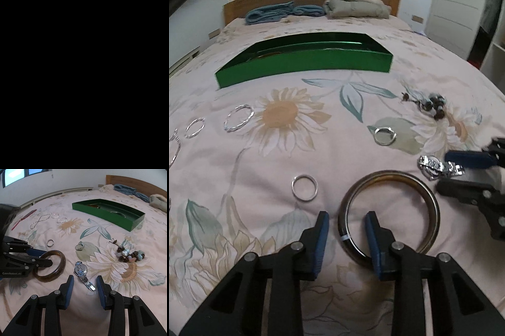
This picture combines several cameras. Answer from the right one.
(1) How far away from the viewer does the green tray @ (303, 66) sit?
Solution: 0.201 m from the camera.
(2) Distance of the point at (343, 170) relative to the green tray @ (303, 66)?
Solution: Estimated: 0.185 m.
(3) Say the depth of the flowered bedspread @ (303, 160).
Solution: Roughly 0.121 m from the viewpoint.
